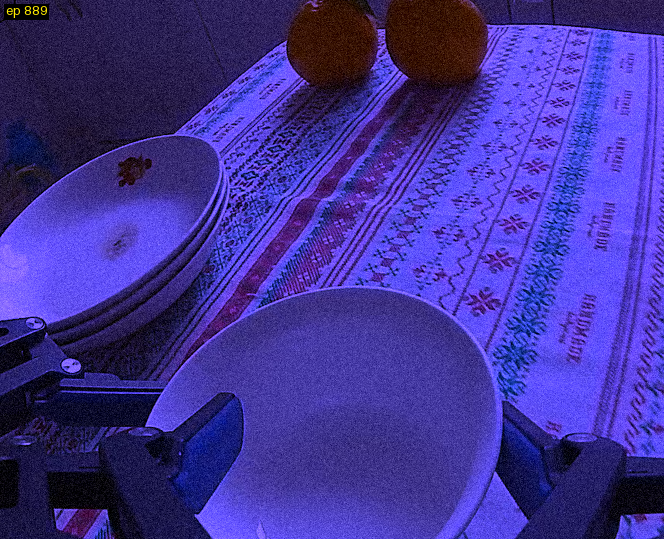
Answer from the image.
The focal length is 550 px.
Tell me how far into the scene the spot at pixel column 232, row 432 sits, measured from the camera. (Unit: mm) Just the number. 126
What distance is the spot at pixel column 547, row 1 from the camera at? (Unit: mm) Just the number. 916
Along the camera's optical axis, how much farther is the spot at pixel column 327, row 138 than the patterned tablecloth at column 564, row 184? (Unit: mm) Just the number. 106
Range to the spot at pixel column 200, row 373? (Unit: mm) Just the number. 168
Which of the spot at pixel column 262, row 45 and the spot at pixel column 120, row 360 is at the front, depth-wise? spot at pixel column 120, row 360
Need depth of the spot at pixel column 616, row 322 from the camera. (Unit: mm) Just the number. 226
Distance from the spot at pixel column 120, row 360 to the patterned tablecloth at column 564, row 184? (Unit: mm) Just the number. 272
